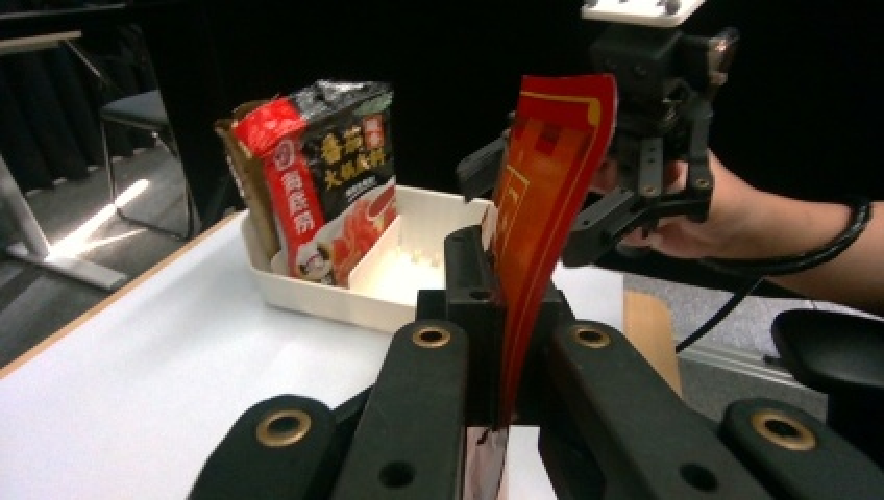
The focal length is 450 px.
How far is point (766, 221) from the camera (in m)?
0.30
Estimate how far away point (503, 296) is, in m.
0.08
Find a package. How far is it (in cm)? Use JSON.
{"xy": [317, 138], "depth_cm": 39.5}
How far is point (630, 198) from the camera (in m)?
0.21
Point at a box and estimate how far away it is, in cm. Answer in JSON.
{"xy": [401, 269], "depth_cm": 51.2}
